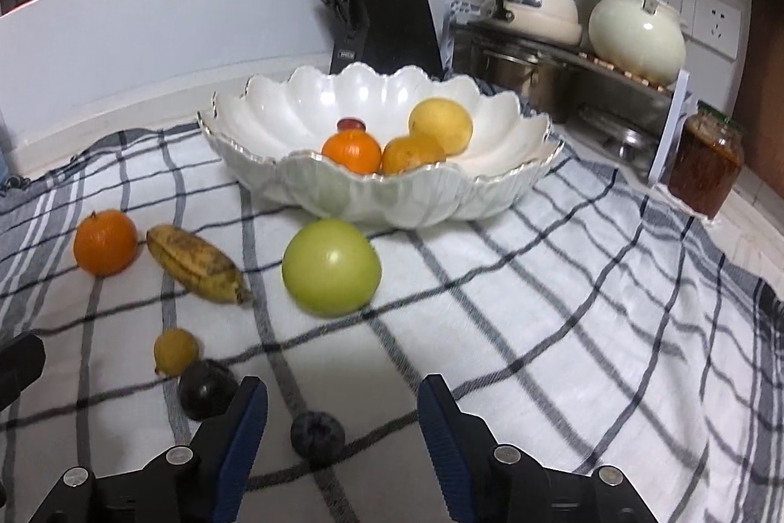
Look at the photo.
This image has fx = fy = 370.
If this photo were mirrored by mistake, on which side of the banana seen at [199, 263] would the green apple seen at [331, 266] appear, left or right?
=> Left.
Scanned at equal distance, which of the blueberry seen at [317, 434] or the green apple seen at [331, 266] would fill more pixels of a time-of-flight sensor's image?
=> The green apple.
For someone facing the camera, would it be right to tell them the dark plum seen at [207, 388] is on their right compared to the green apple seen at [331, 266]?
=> Yes.
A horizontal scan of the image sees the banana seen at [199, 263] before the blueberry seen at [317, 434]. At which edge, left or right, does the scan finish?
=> Right.
